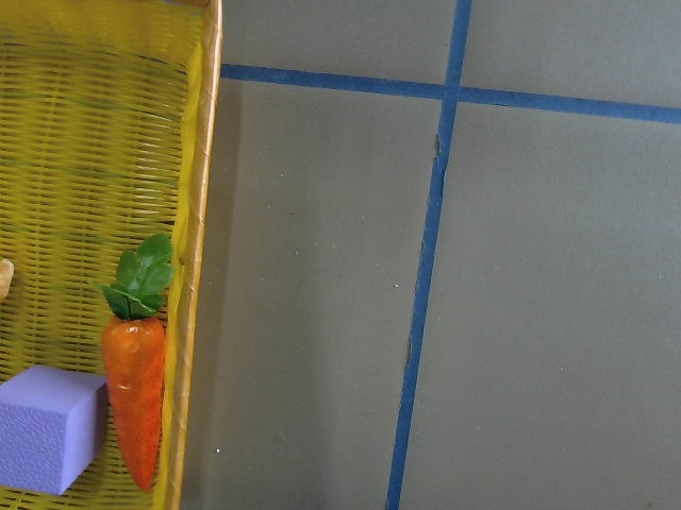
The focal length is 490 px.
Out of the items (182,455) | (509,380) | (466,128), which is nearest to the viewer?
(182,455)

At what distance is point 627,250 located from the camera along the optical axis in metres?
0.344

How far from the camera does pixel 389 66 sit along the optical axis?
338mm

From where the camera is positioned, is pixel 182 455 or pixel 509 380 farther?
pixel 509 380

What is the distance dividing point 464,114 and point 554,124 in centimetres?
6.2

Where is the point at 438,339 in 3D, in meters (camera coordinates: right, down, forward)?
(0.071, 0.063, 0.362)

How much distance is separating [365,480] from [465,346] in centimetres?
13.1

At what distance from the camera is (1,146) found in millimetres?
357

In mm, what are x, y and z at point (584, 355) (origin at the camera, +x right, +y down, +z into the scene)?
(176, 74, 356)

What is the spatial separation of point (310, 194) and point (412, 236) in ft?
0.260

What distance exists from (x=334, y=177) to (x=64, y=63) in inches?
8.11

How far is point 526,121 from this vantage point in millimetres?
337

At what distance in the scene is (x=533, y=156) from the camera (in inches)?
13.38

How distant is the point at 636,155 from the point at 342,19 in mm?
221

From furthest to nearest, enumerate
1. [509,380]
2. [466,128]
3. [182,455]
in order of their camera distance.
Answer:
[509,380] > [466,128] > [182,455]

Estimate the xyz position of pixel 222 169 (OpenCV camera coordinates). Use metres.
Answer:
(-0.086, -0.061, 0.355)

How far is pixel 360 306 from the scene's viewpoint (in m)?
0.363

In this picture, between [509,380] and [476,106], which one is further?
[509,380]

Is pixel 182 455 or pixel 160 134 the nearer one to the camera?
pixel 182 455

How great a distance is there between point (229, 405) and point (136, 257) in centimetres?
13.3

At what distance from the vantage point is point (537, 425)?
36.6cm

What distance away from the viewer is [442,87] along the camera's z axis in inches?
13.29

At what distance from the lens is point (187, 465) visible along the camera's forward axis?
388mm
